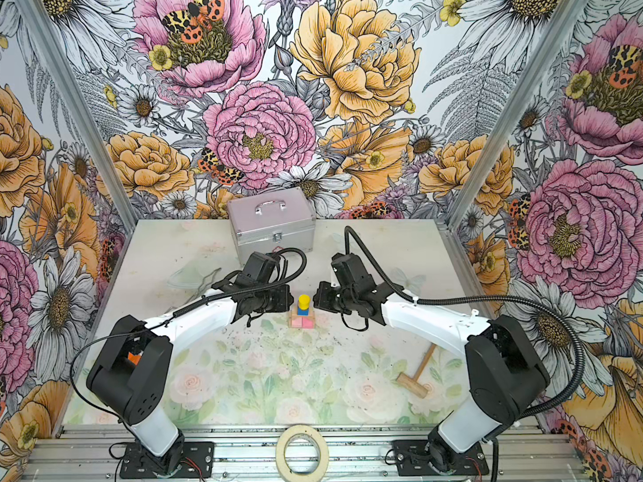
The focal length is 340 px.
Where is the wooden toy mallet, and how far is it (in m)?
(411, 384), 0.840 m
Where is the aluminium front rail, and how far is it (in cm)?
(252, 472), 74.4 cm
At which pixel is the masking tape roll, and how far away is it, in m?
(284, 468), 0.716 m
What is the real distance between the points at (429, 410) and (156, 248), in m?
0.93
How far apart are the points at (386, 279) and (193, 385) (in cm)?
56.2
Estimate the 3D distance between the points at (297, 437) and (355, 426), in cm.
15.1
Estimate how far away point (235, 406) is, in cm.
82.8
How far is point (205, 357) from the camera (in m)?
0.91
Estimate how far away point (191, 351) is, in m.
0.92
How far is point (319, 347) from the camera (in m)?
0.93
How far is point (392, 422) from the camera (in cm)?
81.2
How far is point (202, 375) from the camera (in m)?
0.88
